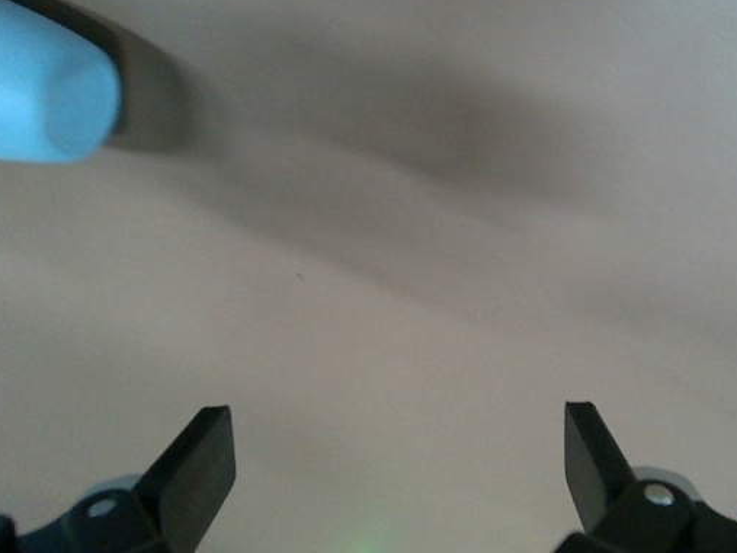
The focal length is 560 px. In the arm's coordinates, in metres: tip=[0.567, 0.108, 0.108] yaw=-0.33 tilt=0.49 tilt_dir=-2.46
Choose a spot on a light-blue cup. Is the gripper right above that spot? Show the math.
Light-blue cup: at (44, 88)
Going straight down, the gripper lands at: (475, 221)
Error right in the picture: about -0.170 m
Error up in the picture: about 0.064 m
Picture right, in the arm's axes = (cos(yaw), sin(yaw)) = (cos(-0.33), sin(-0.33)) = (0.946, -0.324)
Picture up, in the arm's axes = (-sin(yaw), cos(yaw)) = (0.324, 0.946)
Move = error right * picture right + error up * picture up = -0.170 * (0.946, -0.324) + 0.064 * (0.324, 0.946) = (-0.140, 0.116) m
Target = tip + move = (0.567, 0.108) + (-0.140, 0.116) = (0.427, 0.224) m
Length of the move = sqrt((-0.140)^2 + 0.116^2) = 0.182 m
Lined up (within 0.02 m)? 0.182 >= 0.02, so no
